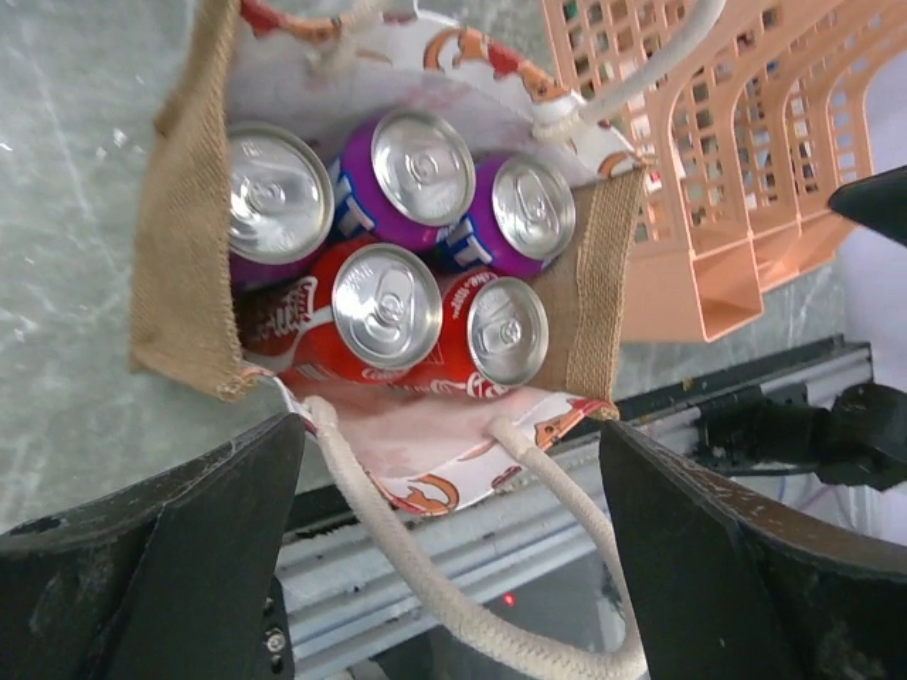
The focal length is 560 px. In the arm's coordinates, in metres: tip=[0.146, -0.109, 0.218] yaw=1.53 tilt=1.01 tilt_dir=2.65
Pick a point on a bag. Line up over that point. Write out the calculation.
Bag: at (186, 240)
Going straight down, the gripper lands at: (297, 384)
Gap right in the image ~ -0.054 m
Gap up in the image ~ 0.056 m
Image right, in the arm's axes = (cos(yaw), sin(yaw)) = (cos(1.53), sin(1.53)) = (0.041, 0.999)
Image up, in the arm's axes = (-sin(yaw), cos(yaw)) = (-0.999, 0.041)
Move = gap right * image right + gap up * image up = -0.054 * (0.041, 0.999) + 0.056 * (-0.999, 0.041) = (-0.058, -0.052) m
Goal = tip + move = (0.146, -0.109) + (-0.058, -0.052) = (0.088, -0.161) m
Distance to move = sqrt((-0.058)**2 + (-0.052)**2) = 0.078 m
Already lined up (within 0.02 m)? 0.078 >= 0.02, so no
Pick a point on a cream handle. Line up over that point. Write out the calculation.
Cream handle: at (410, 557)
Going straight down, the gripper lands at: (297, 384)
Gap right in the image ~ -0.002 m
Gap up in the image ~ -0.045 m
Image right, in the arm's axes = (cos(yaw), sin(yaw)) = (cos(1.53), sin(1.53)) = (0.041, 0.999)
Image up, in the arm's axes = (-sin(yaw), cos(yaw)) = (-0.999, 0.041)
Move = gap right * image right + gap up * image up = -0.002 * (0.041, 0.999) + (-0.045) * (-0.999, 0.041) = (0.045, -0.004) m
Goal = tip + move = (0.146, -0.109) + (0.045, -0.004) = (0.191, -0.113) m
Distance to move = sqrt(0.045**2 + (-0.004)**2) = 0.045 m
Already lined up (within 0.02 m)? 0.045 >= 0.02, so no
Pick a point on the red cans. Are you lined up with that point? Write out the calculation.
Red cans: at (387, 303)
Going straight down, the gripper lands at: (297, 384)
Gap right in the image ~ 0.024 m
Gap up in the image ~ 0.036 m
Image right, in the arm's axes = (cos(yaw), sin(yaw)) = (cos(1.53), sin(1.53)) = (0.041, 0.999)
Image up, in the arm's axes = (-sin(yaw), cos(yaw)) = (-0.999, 0.041)
Move = gap right * image right + gap up * image up = 0.024 * (0.041, 0.999) + 0.036 * (-0.999, 0.041) = (-0.035, 0.025) m
Goal = tip + move = (0.146, -0.109) + (-0.035, 0.025) = (0.111, -0.084) m
Distance to move = sqrt((-0.035)**2 + 0.025**2) = 0.043 m
Lined up (within 0.02 m)? 0.043 >= 0.02, so no
